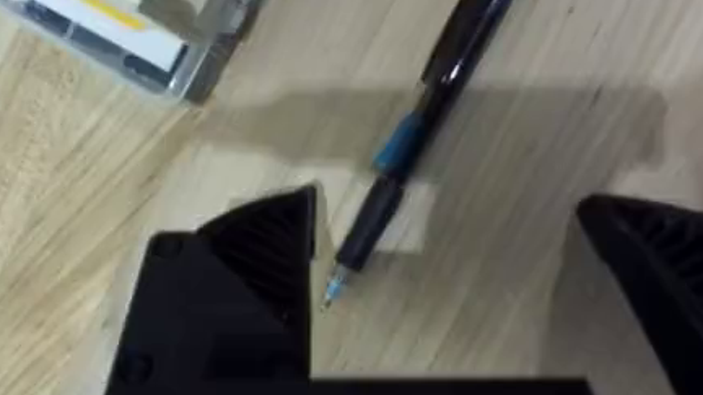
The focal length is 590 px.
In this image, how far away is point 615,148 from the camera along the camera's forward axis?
0.211 metres

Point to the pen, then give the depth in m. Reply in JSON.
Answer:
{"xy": [427, 121], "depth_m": 0.215}

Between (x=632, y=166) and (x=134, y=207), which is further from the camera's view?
(x=134, y=207)

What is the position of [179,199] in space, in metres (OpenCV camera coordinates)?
(-0.068, 0.001, 0.230)

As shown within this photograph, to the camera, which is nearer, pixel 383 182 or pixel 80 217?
pixel 383 182

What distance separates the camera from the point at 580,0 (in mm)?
213

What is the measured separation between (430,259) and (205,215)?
87 millimetres

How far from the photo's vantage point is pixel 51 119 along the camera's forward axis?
23.7cm

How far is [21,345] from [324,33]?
176 mm

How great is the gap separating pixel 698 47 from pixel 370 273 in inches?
5.42

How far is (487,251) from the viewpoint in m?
0.216

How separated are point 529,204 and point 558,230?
0.043ft

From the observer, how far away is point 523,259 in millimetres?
215

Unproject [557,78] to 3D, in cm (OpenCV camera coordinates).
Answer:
(7.3, -4.2, 21.4)

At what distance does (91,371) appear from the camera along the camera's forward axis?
234mm

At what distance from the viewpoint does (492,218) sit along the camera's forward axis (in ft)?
0.709

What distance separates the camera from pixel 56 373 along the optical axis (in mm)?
236
